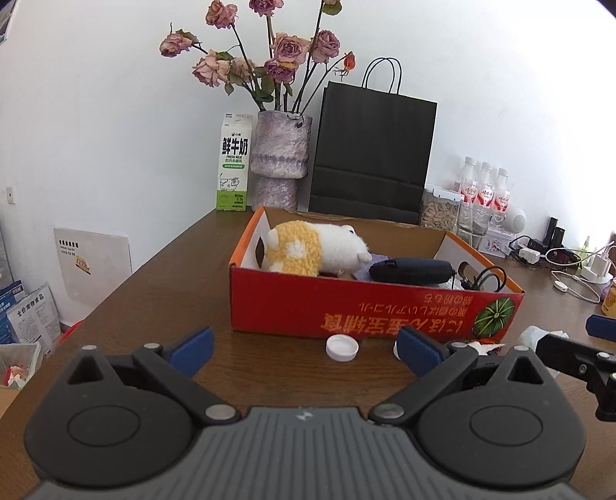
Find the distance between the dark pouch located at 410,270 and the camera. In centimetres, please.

approximately 29.5 centimetres

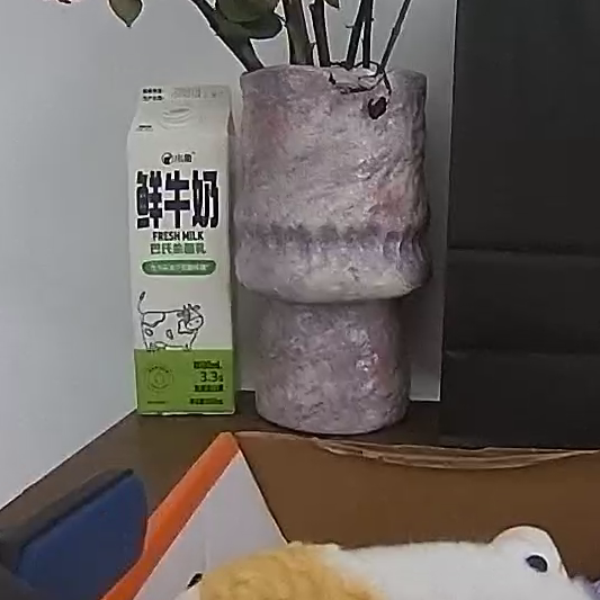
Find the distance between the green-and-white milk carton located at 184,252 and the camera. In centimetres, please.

approximately 56.7 centimetres

